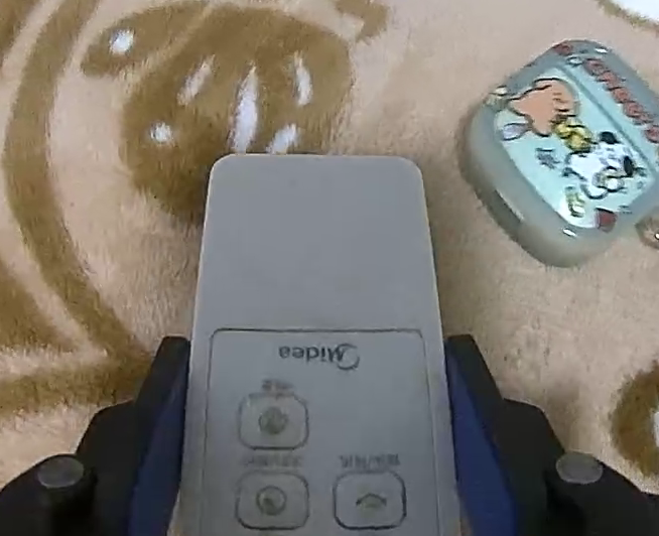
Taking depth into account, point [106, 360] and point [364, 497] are 11.0 cm apart.
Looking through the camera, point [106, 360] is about 18.4 cm away.
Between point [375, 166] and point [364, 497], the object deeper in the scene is point [375, 166].
